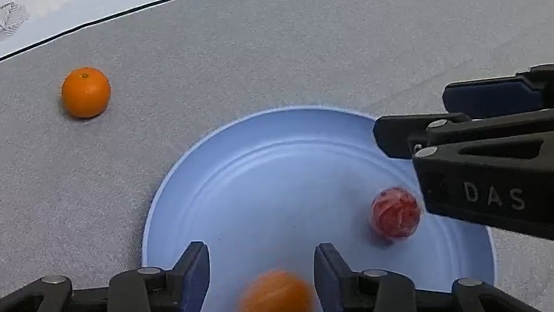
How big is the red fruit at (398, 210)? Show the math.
Real span ≈ 3.0 cm
Edges: (377, 232), (413, 196)
Span in the image = √((413 − 377)² + (232 − 196)²) = 51 px
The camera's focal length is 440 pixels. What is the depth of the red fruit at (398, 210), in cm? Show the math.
Distance = focal length × real span ÷ span in the image = 440 × 3.0 ÷ 51 = 25.9 cm
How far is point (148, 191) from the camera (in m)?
0.273
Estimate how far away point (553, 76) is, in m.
0.151
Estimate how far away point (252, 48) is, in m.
0.367
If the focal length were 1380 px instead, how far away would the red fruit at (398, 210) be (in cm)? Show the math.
Distance = focal length × real span ÷ span in the image = 1380 × 3.0 ÷ 51 = 81.2 cm
